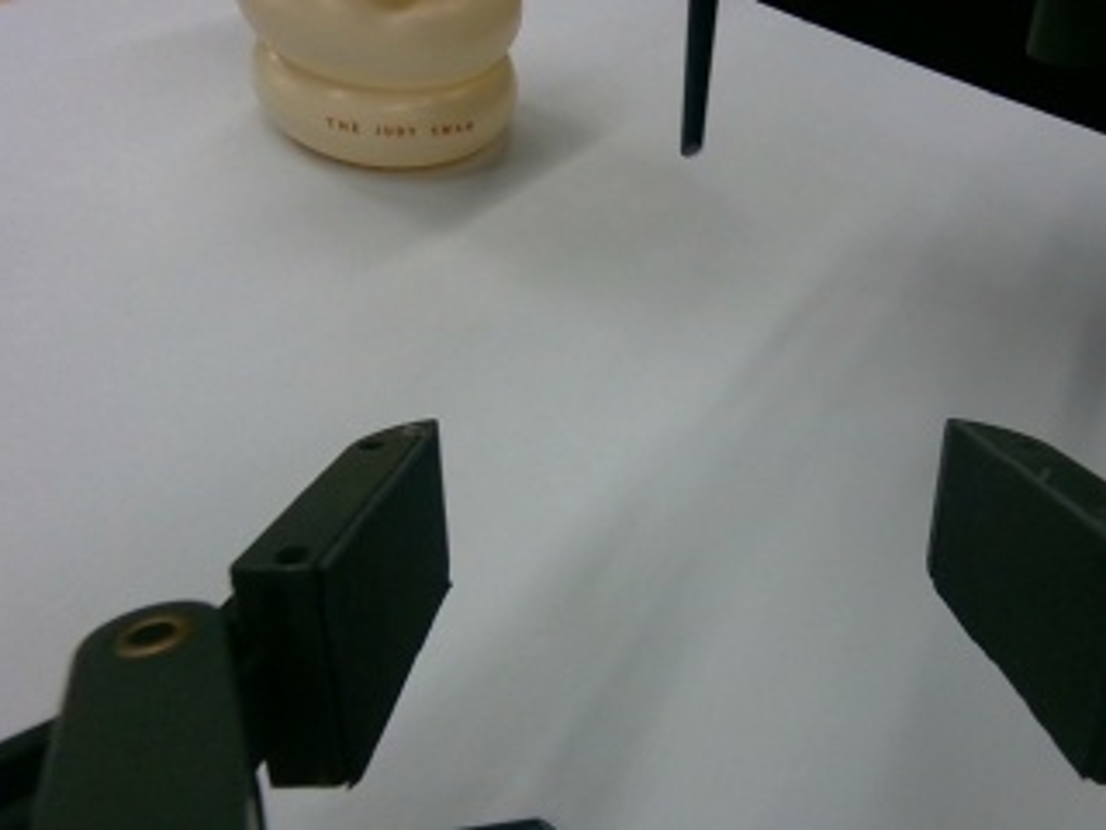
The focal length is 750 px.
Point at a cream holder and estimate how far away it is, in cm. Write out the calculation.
Location: (385, 74)
Opposite edges: (257, 83), (513, 83)
Apparent span = 513 − 257 = 256 px
Physical span ≈ 9.4 cm
Depth = focal length × physical span ÷ apparent span = 750 × 9.4 ÷ 256 = 27.5 cm
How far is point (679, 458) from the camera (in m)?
0.224
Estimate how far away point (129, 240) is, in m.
0.244
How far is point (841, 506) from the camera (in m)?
0.224
